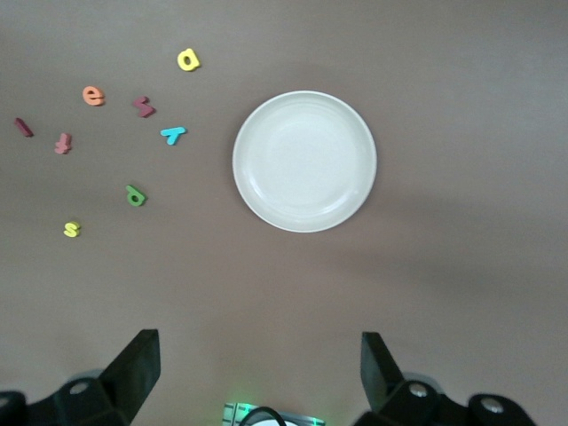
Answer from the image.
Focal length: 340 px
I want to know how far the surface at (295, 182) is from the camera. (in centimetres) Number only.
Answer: 51
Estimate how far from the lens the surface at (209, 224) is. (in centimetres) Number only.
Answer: 54
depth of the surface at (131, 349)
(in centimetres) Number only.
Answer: 13
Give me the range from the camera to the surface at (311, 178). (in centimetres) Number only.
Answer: 50
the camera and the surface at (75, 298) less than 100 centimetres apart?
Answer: Yes
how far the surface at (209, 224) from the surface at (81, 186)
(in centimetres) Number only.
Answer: 21
